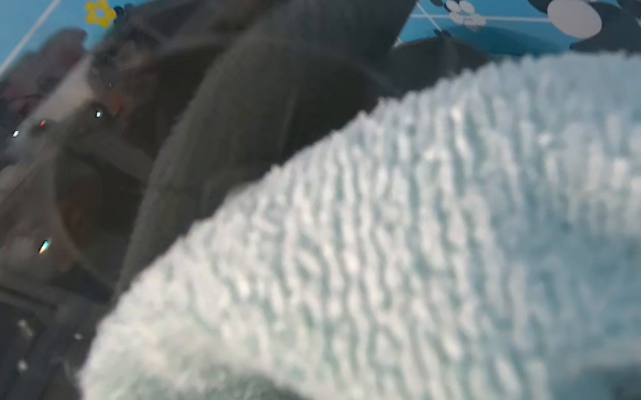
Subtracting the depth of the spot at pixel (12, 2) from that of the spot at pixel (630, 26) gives -202 mm.
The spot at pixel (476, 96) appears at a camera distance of 51 mm.
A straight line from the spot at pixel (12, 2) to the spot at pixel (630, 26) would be 659 mm long.
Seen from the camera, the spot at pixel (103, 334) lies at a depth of 76 mm.
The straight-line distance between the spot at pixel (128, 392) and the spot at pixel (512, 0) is 456 mm.
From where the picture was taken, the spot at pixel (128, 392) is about 75 mm away.
